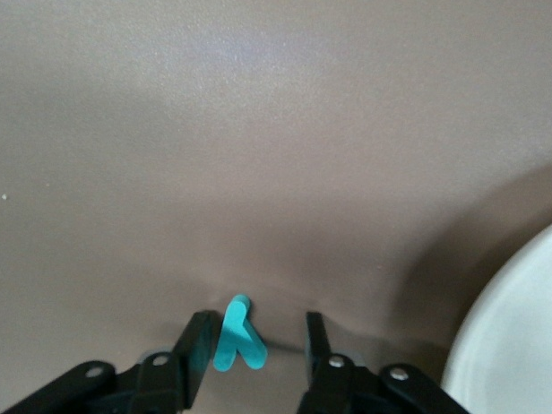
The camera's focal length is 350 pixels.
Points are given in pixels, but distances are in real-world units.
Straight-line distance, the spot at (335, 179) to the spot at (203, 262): 6.9 cm.
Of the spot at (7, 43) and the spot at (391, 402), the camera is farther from the spot at (7, 43).
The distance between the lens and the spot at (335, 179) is 14.5 cm.
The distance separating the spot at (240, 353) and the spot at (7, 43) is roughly 16.8 cm.
